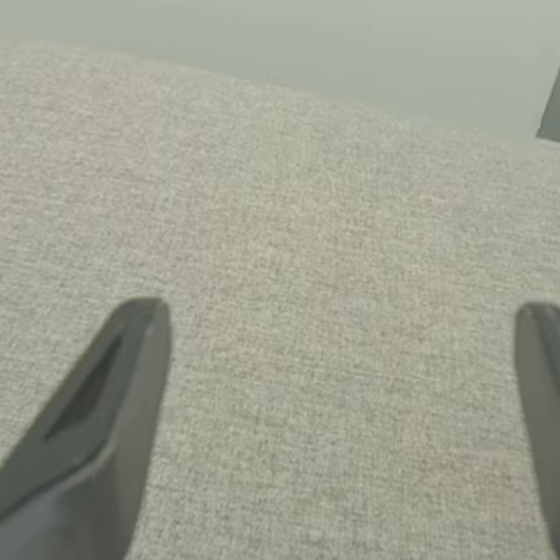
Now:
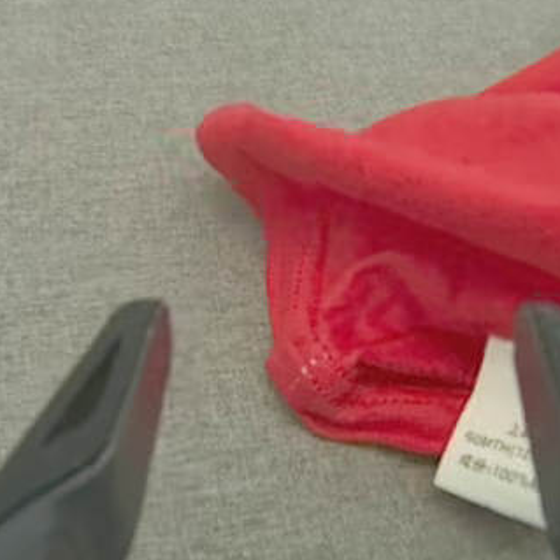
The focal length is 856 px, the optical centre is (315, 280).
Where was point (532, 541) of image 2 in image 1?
out of view
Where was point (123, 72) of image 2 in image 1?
[506, 279]
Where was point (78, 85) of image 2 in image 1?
[471, 282]
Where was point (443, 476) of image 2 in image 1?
out of view
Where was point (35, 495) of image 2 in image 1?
on the gripper
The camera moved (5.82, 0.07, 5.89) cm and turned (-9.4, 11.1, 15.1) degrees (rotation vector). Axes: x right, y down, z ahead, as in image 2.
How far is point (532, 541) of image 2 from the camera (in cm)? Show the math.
Match in image 1: out of view, so can't triangulate
Depth by eye ≈ 16.2 cm
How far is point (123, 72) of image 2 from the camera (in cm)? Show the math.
Match in image 1: (506, 279)
Lens distortion: small
Corrected for the turn = (506, 279) rotated by (9.4, -11.1, -15.1) degrees = (315, 112)
Disparity in x = 315 - 123 = 192 px
Pixels from centre = 315 - 315 = 0 px
Depth = (focal length * move right - pixels from centre * move ahead) / disparity = (856 * 5.82 - 0 * 5.89) / 192 = (4981.92 - 0) / 192 = 4981.92 / 192 = 25.9 cm
